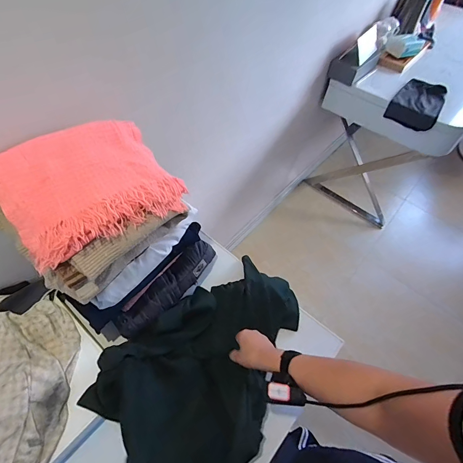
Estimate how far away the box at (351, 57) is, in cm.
129.9
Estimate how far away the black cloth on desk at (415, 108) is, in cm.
125.4
